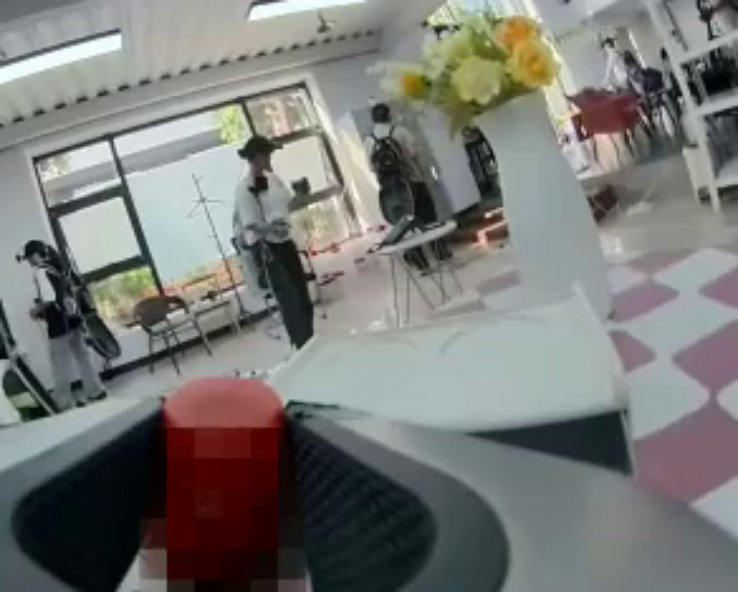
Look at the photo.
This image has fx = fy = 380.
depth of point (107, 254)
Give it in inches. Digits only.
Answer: 132.5
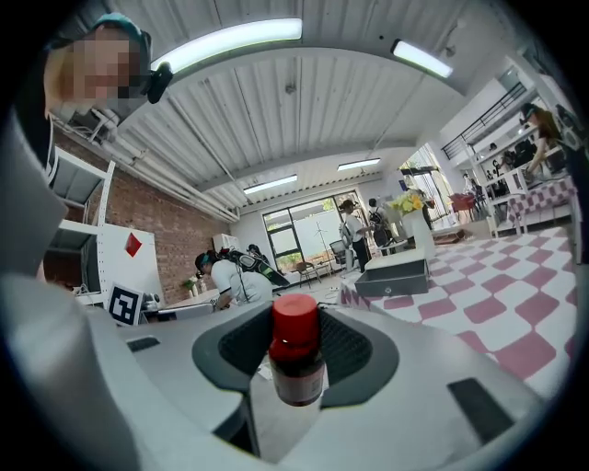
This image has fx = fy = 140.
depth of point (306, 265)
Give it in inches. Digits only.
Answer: 158.8
